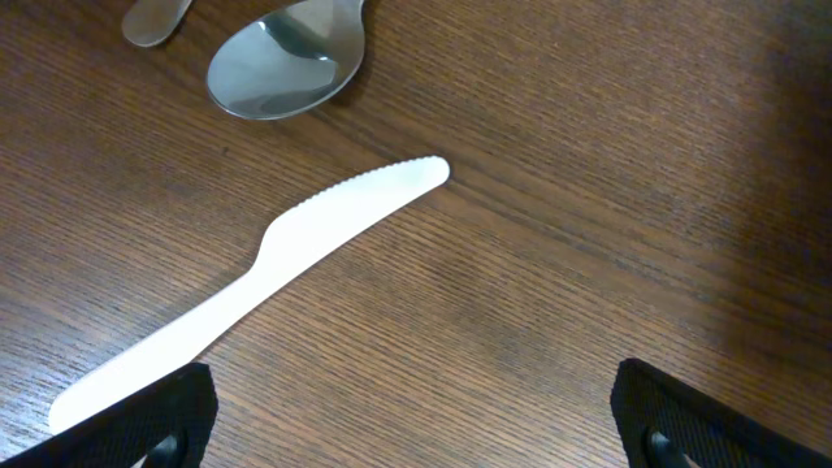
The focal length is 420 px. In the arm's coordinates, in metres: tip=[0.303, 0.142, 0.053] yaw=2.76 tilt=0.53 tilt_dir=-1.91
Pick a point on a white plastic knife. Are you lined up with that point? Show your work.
White plastic knife: pixel (325, 221)
Where the gripper would land: (419, 336)
Offset right in the picture: about -0.036 m
Offset up in the picture: about 0.044 m
Picture right, in the arm's axes = (cos(yaw), sin(yaw)) = (cos(2.76), sin(2.76)) = (-0.928, 0.372)
Picture up, in the arm's axes = (-sin(yaw), cos(yaw)) = (-0.372, -0.928)
Move = offset right * picture right + offset up * picture up = -0.036 * (-0.928, 0.372) + 0.044 * (-0.372, -0.928) = (0.017, -0.054) m
Goal = tip + move = (0.303, 0.142) + (0.017, -0.054) = (0.320, 0.088) m
Distance to move = sqrt(0.017^2 + (-0.054)^2) = 0.057 m
Lined up (within 0.02 m)? 0.057 >= 0.02, so no
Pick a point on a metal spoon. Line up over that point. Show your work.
Metal spoon: pixel (287, 63)
Where the gripper would land: (419, 336)
Offset right in the picture: about -0.048 m
Offset up in the picture: about 0.098 m
Picture right, in the arm's axes = (cos(yaw), sin(yaw)) = (cos(2.76), sin(2.76)) = (-0.928, 0.372)
Picture up, in the arm's axes = (-sin(yaw), cos(yaw)) = (-0.372, -0.928)
Move = offset right * picture right + offset up * picture up = -0.048 * (-0.928, 0.372) + 0.098 * (-0.372, -0.928) = (0.008, -0.109) m
Goal = tip + move = (0.303, 0.142) + (0.008, -0.109) = (0.311, 0.033) m
Distance to move = sqrt(0.008^2 + (-0.109)^2) = 0.109 m
Lined up before the move (within 0.02 m)? 0.109 >= 0.02, so no
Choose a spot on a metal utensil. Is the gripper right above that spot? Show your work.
Metal utensil: pixel (151, 20)
Where the gripper would land: (419, 336)
Offset right in the picture: about -0.109 m
Offset up in the picture: about 0.124 m
Picture right, in the arm's axes = (cos(yaw), sin(yaw)) = (cos(2.76), sin(2.76)) = (-0.928, 0.372)
Picture up, in the arm's axes = (-sin(yaw), cos(yaw)) = (-0.372, -0.928)
Move = offset right * picture right + offset up * picture up = -0.109 * (-0.928, 0.372) + 0.124 * (-0.372, -0.928) = (0.055, -0.156) m
Goal = tip + move = (0.303, 0.142) + (0.055, -0.156) = (0.358, -0.014) m
Distance to move = sqrt(0.055^2 + (-0.156)^2) = 0.165 m
Lined up (within 0.02 m)? 0.165 >= 0.02, so no
